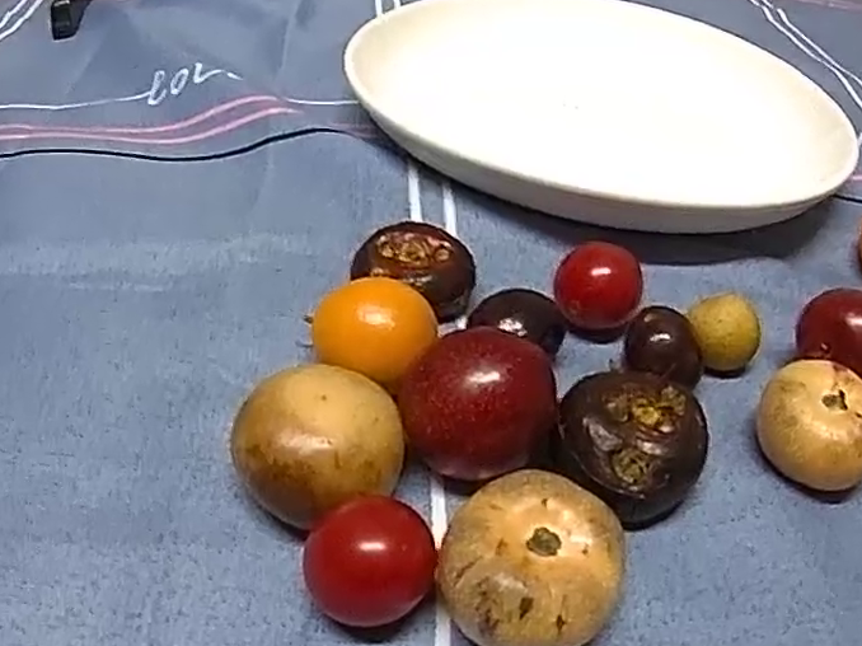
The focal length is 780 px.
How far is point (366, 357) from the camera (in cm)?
22.2
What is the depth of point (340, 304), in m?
0.23
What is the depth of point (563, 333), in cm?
24.1
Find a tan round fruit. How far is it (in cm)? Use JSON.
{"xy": [815, 416], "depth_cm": 20.1}
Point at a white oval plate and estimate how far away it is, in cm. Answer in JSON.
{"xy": [575, 106], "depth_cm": 37.2}
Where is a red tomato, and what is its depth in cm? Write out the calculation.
Location: (370, 553)
Edges: (309, 592), (429, 532)
Apparent span = √((429 - 309)² + (592 - 532)²) = 134 px
Real span ≈ 3.0 cm
Distance = focal length × real span / apparent span = 780 × 3.0 / 134 = 17.5 cm
